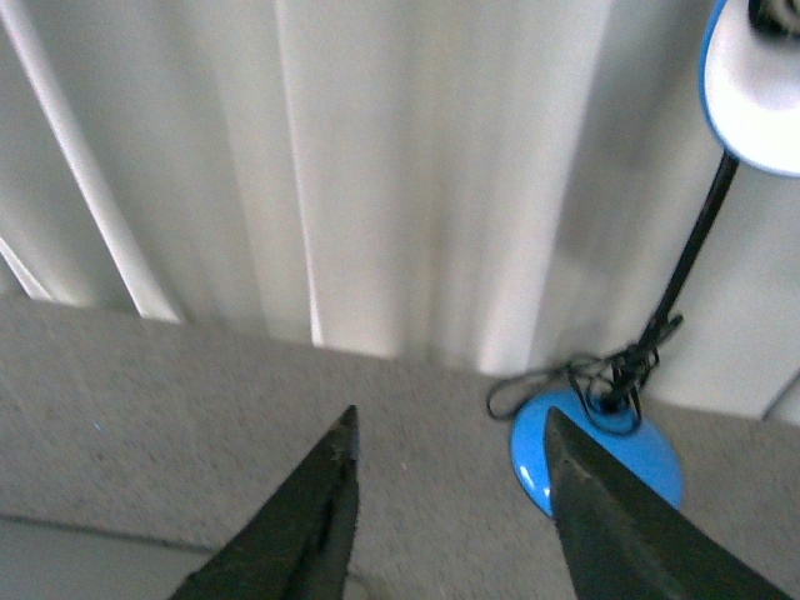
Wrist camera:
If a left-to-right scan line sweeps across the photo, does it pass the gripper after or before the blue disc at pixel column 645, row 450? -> Before.
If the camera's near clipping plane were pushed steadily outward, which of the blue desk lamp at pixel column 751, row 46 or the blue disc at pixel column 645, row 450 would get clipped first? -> The blue desk lamp.
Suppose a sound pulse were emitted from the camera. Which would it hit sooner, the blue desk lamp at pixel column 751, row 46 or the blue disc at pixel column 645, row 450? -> The blue desk lamp.
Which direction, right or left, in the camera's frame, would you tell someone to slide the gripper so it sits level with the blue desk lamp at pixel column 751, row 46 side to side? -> Right.
